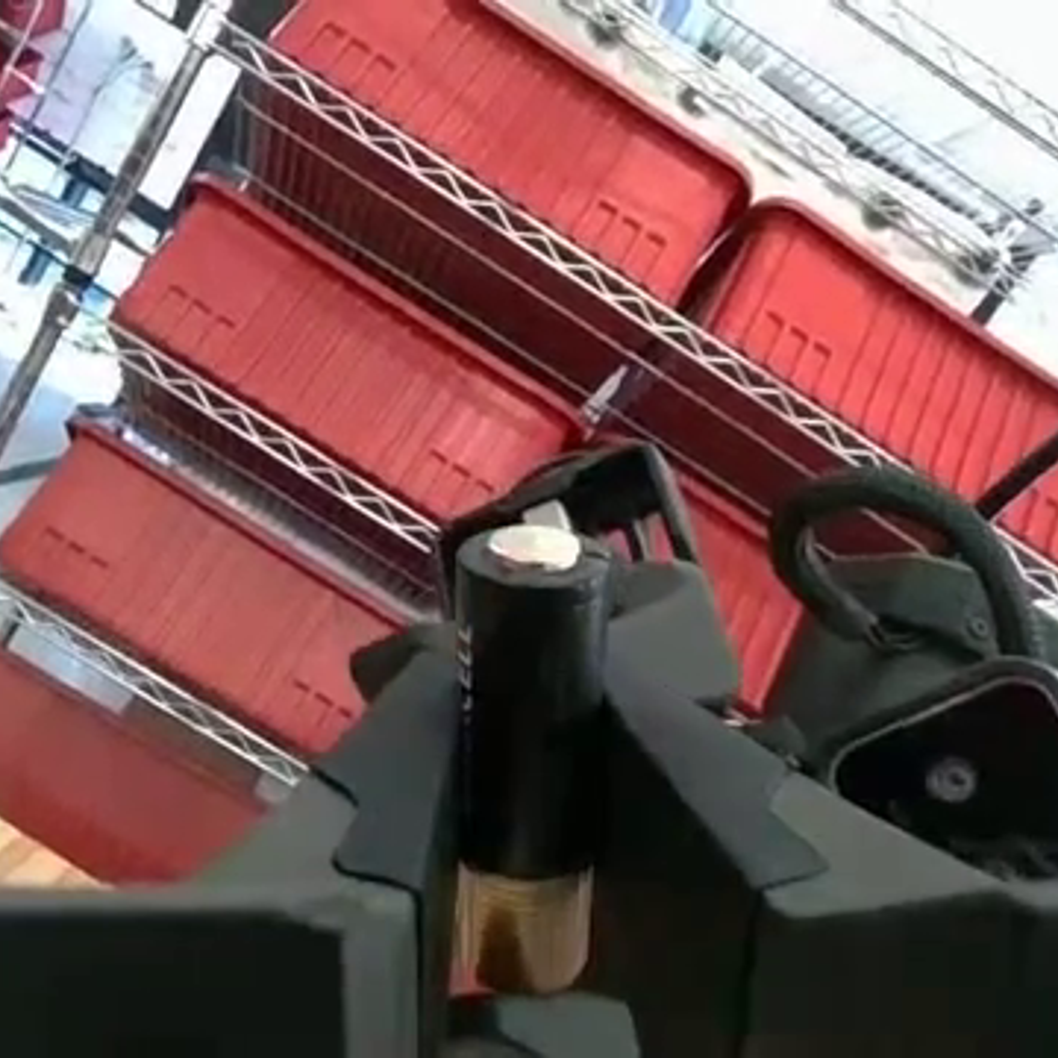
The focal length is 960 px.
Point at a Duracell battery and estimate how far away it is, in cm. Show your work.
Pixel: (533, 571)
Edge pixels: (533, 527), (533, 991)
Size in the image = 991 - 527 = 464 px
Real size ~ 4.6 cm
Distance = focal length * real size / size in the image = 960 * 4.6 / 464 = 9.5 cm
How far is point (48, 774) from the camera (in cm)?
125.6
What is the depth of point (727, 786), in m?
0.072
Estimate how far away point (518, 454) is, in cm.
107.9
